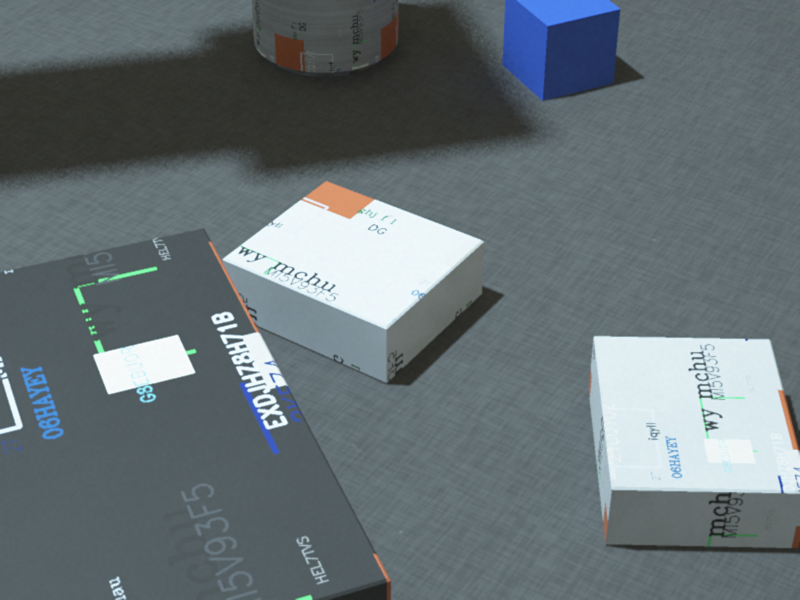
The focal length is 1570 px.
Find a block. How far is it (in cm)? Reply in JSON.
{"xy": [560, 44], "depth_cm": 80.4}
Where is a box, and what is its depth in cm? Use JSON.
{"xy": [357, 279], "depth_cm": 64.4}
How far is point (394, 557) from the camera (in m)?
0.560
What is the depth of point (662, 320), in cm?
67.1
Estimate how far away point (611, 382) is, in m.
0.594
